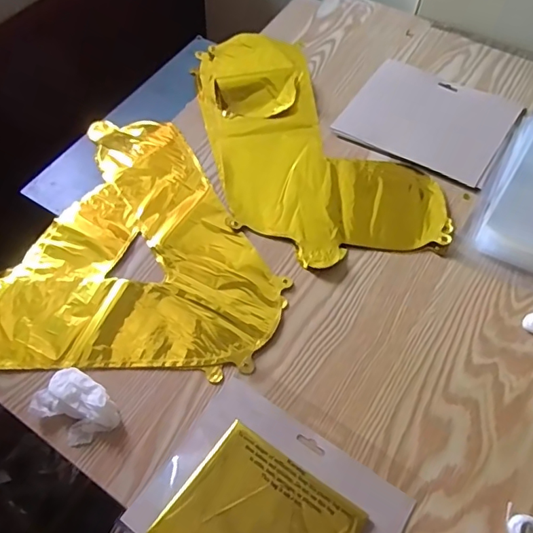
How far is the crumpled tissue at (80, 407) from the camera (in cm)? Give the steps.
Edges: (51, 377), (114, 429)
Actual size ≈ 7.7 cm
Size in the image = √((114 - 51)² + (429 - 377)²) = 82 px
Focal length ≈ 490 px
Distance from the camera = focal length · actual size / size in the image = 490 · 7.7 / 82 = 46.0 cm
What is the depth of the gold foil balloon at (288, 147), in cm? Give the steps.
Edges: (230, 38), (445, 247)
Actual size ≈ 38.8 cm
Size in the image = √((445 - 230)² + (247 - 38)²) = 300 px
Distance from the camera = focal length · actual size / size in the image = 490 · 38.8 / 300 = 63.4 cm
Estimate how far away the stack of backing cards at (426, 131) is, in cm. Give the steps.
Edges: (356, 93), (499, 149)
Actual size ≈ 19.9 cm
Size in the image = √((499 - 356)² + (149 - 93)²) = 154 px
Distance from the camera = focal length · actual size / size in the image = 490 · 19.9 / 154 = 63.3 cm
